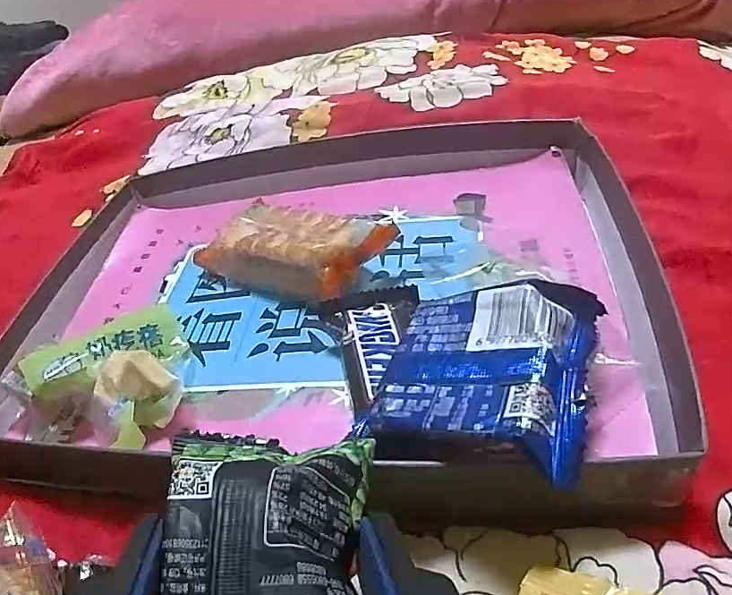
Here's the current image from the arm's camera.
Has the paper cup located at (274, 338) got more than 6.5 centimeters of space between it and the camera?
Not in view.

Do you see a black snack pack anywhere?
Yes.

Judging from the image, how far is the point at (420, 492) from the point at (155, 182) in centimeters?
About 29.6 centimeters.

Of the orange cracker pack located at (292, 243) and the point at (540, 434), which sits deeper in the scene?
The orange cracker pack located at (292, 243).

From the camera's viewpoint, is the point at (606, 451) closer in than the point at (299, 182)?
Yes.

